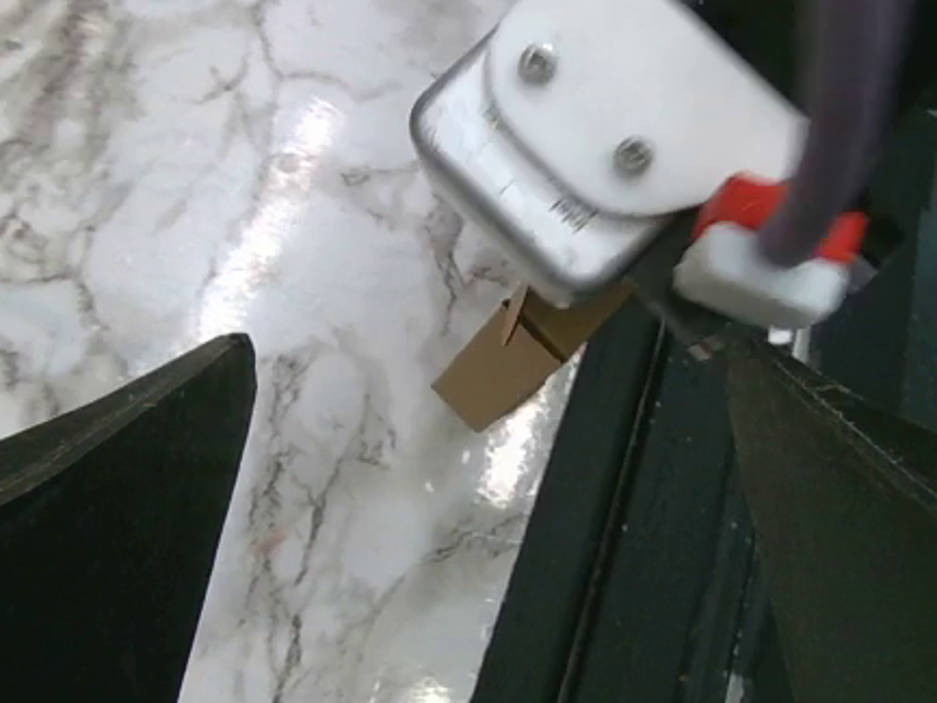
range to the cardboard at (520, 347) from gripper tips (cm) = 11.0
